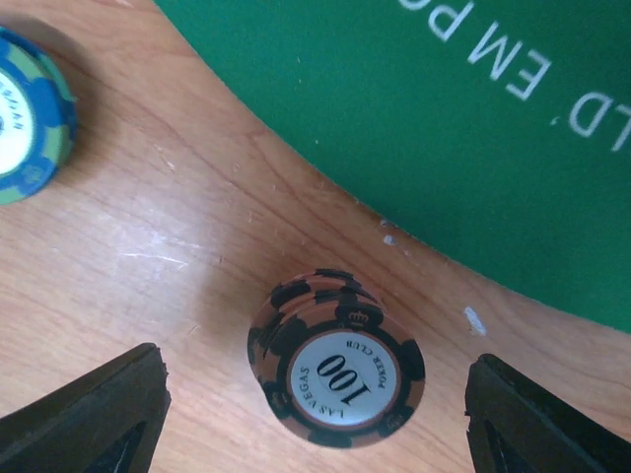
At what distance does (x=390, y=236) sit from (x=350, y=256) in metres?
0.012

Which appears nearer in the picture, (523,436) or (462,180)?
(523,436)

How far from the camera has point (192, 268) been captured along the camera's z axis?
110mm

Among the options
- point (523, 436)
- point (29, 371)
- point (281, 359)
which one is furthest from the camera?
point (29, 371)

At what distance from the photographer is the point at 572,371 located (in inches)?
4.46

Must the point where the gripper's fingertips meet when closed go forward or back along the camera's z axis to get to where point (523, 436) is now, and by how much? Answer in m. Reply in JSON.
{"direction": "back", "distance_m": 0.028}

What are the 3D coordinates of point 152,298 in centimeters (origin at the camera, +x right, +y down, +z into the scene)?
(-4.8, 1.8, 11.3)

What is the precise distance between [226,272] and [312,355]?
0.117 feet

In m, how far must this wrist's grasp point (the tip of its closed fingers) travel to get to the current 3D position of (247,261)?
0.036

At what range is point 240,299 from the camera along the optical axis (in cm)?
11.2

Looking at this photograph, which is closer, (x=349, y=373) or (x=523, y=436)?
(x=523, y=436)

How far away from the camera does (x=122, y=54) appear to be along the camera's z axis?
3.86 inches

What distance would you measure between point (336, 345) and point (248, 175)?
0.162 feet

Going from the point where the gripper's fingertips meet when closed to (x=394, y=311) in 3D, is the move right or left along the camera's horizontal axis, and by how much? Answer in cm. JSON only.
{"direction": "right", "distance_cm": 2.2}

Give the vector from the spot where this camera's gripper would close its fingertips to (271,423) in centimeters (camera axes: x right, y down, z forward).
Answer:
(-1.5, 2.5, 2.5)

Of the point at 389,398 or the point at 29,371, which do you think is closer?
the point at 389,398

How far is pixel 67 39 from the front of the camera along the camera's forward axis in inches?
3.85

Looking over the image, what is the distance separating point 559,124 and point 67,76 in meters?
0.127

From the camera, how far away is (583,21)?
0.091 meters

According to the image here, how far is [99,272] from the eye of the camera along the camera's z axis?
0.366 feet

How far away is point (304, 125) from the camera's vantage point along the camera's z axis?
0.099 meters

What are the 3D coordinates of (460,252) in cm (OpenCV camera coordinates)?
(3.9, 0.5, 10.4)

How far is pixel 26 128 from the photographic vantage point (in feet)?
0.293

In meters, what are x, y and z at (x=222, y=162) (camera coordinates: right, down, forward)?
(-0.025, -0.020, 0.103)

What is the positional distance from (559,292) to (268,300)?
3.17 inches

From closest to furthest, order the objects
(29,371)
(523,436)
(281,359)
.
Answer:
(523,436) < (281,359) < (29,371)

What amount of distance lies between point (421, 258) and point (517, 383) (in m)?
0.042
